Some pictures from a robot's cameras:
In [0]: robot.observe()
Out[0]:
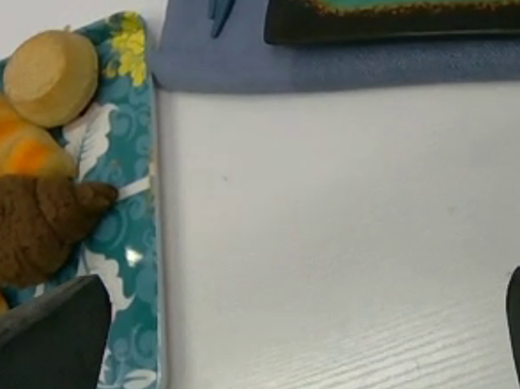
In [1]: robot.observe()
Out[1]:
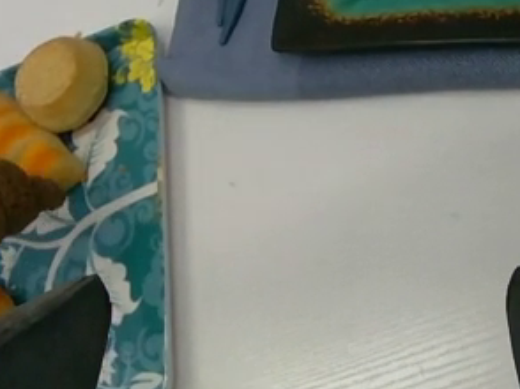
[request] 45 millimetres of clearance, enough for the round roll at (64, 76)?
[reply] No
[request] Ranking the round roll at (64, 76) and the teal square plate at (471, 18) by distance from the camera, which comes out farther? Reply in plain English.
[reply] The round roll is deeper.
